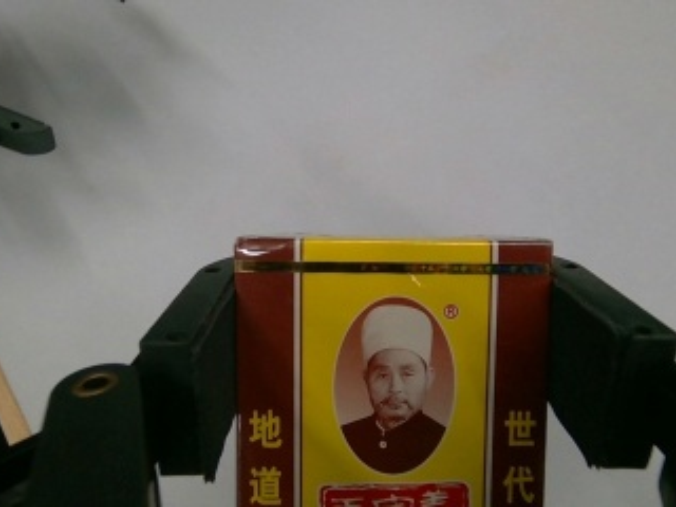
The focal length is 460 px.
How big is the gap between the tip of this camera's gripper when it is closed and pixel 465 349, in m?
0.041

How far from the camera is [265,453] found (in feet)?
0.241

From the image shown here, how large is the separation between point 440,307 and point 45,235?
22.4cm

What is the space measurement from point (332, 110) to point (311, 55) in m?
0.045

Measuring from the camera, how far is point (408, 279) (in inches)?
2.86

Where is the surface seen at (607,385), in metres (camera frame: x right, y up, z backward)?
(0.038, -0.018, -0.063)

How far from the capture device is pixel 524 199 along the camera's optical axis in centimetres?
23.0

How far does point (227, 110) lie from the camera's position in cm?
26.0

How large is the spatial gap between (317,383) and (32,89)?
28.7 centimetres

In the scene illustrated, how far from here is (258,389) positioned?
0.073m

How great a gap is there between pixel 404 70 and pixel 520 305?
8.98 inches

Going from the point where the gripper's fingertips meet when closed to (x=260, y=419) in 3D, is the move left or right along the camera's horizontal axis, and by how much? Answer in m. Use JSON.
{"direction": "left", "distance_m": 0.023}

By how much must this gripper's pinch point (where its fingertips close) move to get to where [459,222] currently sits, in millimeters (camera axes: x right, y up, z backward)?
(49, 22, -113)

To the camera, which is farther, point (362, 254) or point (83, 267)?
point (83, 267)

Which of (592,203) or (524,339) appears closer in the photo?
(524,339)

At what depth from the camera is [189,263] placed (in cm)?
22.0

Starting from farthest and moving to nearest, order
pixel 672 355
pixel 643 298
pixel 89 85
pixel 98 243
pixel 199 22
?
pixel 199 22 > pixel 89 85 > pixel 98 243 > pixel 643 298 > pixel 672 355

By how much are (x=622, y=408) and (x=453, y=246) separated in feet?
0.107

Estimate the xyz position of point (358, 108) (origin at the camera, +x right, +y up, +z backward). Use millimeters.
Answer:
(11, 81, -258)

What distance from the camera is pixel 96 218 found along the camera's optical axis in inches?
9.14

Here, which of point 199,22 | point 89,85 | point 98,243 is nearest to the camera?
point 98,243

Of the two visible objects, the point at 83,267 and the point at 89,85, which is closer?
the point at 83,267

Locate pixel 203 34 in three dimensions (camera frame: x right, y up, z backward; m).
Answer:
(-0.083, 0.136, -0.286)

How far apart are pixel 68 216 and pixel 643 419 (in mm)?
250

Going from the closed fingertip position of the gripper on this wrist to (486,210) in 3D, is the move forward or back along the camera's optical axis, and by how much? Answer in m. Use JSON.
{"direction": "forward", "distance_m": 0.116}

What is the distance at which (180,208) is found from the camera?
0.765 feet

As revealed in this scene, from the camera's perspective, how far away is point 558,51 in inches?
10.75
